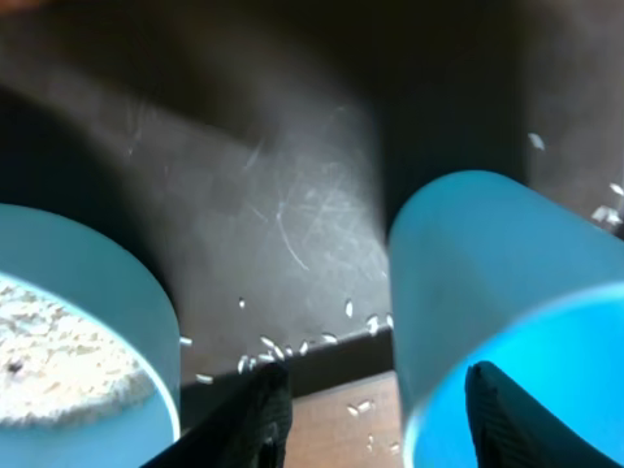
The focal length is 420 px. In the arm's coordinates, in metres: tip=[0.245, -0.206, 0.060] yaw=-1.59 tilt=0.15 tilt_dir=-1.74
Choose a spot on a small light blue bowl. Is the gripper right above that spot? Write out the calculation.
Small light blue bowl: at (24, 245)
Spot straight below the gripper: (344, 240)
Gap right in the picture: about -0.086 m
Gap up in the picture: about 0.020 m
Picture right, in the arm's axes = (cos(yaw), sin(yaw)) = (cos(-1.59), sin(-1.59)) = (-0.019, -1.000)
Picture up, in the arm's axes = (-sin(yaw), cos(yaw)) = (1.000, -0.019)
Move = gap right * picture right + gap up * picture up = -0.086 * (-0.019, -1.000) + 0.020 * (1.000, -0.019) = (0.022, 0.086) m
New position = tip + move = (0.245, -0.206) + (0.022, 0.086) = (0.267, -0.120) m
Length of the move = sqrt(0.022^2 + 0.086^2) = 0.089 m
Lined up (within 0.02 m)? 0.089 >= 0.02, so no
